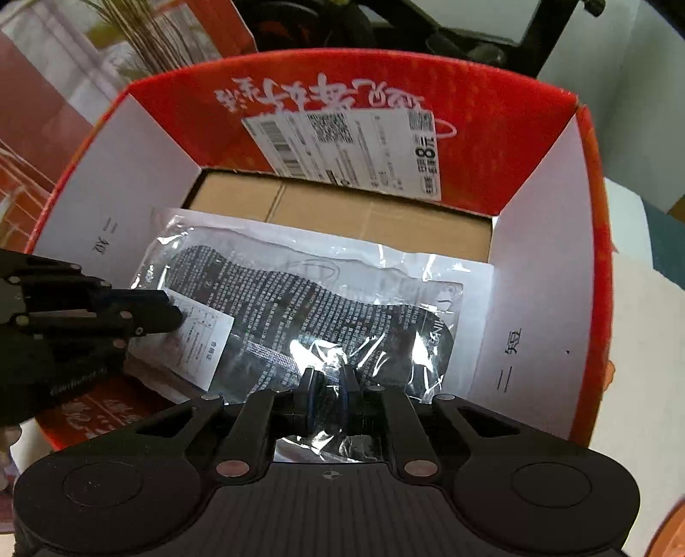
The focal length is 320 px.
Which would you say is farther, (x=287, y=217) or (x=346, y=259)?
(x=287, y=217)

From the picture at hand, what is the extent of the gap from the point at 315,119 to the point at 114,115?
6.38 inches

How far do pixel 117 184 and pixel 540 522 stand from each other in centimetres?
29.1

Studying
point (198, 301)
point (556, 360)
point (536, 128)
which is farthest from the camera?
point (198, 301)

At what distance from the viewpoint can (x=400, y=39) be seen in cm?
51.1

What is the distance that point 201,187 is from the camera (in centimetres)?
27.1

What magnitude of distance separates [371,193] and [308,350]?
12.6cm

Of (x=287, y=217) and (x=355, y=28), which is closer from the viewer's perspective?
(x=287, y=217)

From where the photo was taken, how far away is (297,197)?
243 millimetres

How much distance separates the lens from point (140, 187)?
219 millimetres

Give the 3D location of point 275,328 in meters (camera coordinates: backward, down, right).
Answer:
(-0.185, 0.017, -0.032)

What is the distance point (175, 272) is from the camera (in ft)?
0.712

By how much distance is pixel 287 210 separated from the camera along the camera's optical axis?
24.3 centimetres

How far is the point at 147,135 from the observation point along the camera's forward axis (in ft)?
0.683

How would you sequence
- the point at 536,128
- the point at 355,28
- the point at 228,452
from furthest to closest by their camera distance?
the point at 355,28
the point at 536,128
the point at 228,452

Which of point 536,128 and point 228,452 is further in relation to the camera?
point 536,128

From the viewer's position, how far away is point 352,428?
0.339 feet

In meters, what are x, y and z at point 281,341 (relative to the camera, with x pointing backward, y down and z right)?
(-0.182, 0.025, -0.028)

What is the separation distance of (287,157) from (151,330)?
0.498 ft

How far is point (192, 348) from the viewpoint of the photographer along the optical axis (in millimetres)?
194

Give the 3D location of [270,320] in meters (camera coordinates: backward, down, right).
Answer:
(-0.187, 0.013, -0.035)

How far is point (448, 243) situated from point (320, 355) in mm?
114

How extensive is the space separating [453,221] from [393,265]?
62mm
